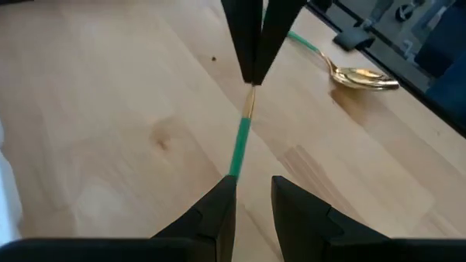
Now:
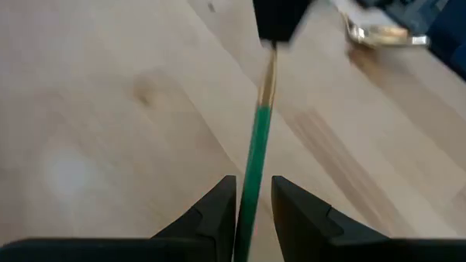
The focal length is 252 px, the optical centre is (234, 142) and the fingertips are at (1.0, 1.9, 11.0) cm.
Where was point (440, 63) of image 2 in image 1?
[417, 99]
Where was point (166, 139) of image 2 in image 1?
[179, 176]
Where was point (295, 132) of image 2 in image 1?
[284, 164]
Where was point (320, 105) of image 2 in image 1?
[305, 141]
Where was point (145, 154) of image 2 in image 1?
[163, 189]
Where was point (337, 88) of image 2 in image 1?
[321, 125]
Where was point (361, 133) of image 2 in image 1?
[341, 164]
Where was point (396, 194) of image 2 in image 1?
[370, 216]
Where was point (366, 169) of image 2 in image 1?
[344, 194]
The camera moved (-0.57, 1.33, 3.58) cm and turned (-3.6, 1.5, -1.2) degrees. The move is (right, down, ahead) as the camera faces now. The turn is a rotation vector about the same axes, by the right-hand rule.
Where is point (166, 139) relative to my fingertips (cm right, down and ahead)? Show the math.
Same point in image 1: (179, 176)
Lens distortion: small
Corrected for the turn = (179, 176) rotated by (3.6, -1.5, 1.2) degrees = (172, 159)
Shift in y = 159 − 139 = 20 px
Pixels from centre = 159 − 142 = 17 px
Depth = (focal length × move down − pixels from centre × move ahead) / shift = (252 × 1.33 − 17 × 3.58) / 20 = (335.16 − 60.86) / 20 = 274.3 / 20 = 13.7 cm
Right of the camera = (x − centre x) × depth / focal length = (166 − 234) × 13.7 / 252 = -3.7 cm
Down from the camera = (y − centre y) × depth / focal length = (139 − 142) × 13.7 / 252 = -0.2 cm
From the fingertips = (right, down, depth) − fingertips = (-3.7, -0.2, 13.7) − (1.0, 1.9, 11.0) = (-4.7, -2.1, 2.7) cm
If I closed now, would that point be between the fingertips? no
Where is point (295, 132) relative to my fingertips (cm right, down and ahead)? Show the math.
Same point in image 1: (284, 164)
Lens distortion: small
Corrected for the turn = (284, 164) rotated by (3.6, -1.5, 1.2) degrees = (277, 149)
Shift in x = 277 − 295 = -18 px
Pixels from centre = 277 − 234 = 43 px
Depth = (focal length × move right − pixels from centre × move ahead) / shift = (252 × (-0.57) − 43 × 3.58) / (-18) = (-143.64 − 153.94) / (-18) = -297.58 / (-18) = 16.5 cm
Right of the camera = (x − centre x) × depth / focal length = (295 − 234) × 16.5 / 252 = 4.0 cm
Down from the camera = (y − centre y) × depth / focal length = (132 − 142) × 16.5 / 252 = -0.7 cm
From the fingertips = (right, down, depth) − fingertips = (4.0, -0.7, 16.5) − (1.0, 1.9, 11.0) = (3.0, -2.6, 5.5) cm
If I closed now, would that point be between the fingertips? no
